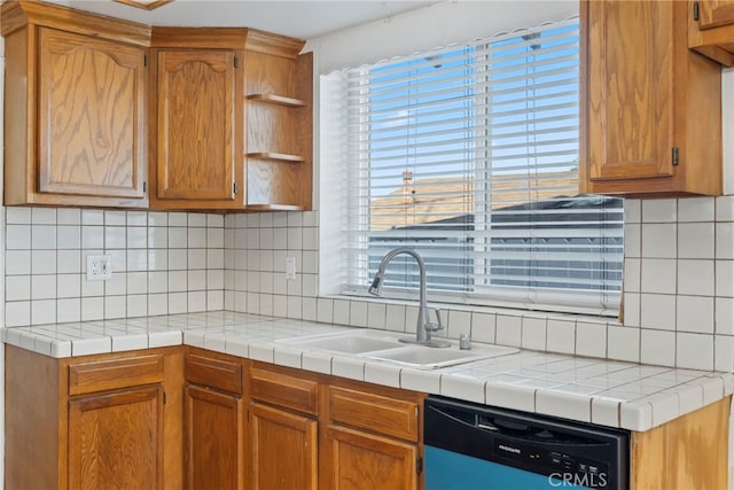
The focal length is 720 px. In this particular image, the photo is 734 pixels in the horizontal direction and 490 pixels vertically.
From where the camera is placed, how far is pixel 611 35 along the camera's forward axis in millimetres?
1935

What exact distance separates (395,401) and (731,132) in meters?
1.21

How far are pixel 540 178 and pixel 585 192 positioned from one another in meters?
0.58

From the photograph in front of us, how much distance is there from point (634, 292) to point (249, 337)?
54.5 inches

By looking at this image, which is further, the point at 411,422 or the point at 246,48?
the point at 246,48

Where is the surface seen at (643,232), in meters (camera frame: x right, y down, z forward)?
(0.84, -0.04, 2.19)

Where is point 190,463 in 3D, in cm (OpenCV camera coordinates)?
(-71, 87, 290)

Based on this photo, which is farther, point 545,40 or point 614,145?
point 545,40

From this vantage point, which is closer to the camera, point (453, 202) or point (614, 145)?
point (614, 145)

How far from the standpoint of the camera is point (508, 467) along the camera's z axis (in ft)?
5.92

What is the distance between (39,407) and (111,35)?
4.92 feet

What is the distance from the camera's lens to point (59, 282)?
3105 mm

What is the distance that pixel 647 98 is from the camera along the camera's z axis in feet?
6.14

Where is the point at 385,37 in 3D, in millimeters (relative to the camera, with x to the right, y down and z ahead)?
(76, -834, 2908)

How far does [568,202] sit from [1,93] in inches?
88.9

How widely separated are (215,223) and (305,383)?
4.91 ft

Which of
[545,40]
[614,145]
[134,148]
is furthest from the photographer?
[134,148]

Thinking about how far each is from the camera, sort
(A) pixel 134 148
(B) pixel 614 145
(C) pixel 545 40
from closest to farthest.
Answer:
(B) pixel 614 145, (C) pixel 545 40, (A) pixel 134 148

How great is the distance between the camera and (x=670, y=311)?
7.00 feet

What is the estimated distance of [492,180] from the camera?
272 centimetres

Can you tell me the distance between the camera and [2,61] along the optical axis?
9.55 feet

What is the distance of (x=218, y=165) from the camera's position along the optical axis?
10.2ft

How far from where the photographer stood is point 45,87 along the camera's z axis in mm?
2787
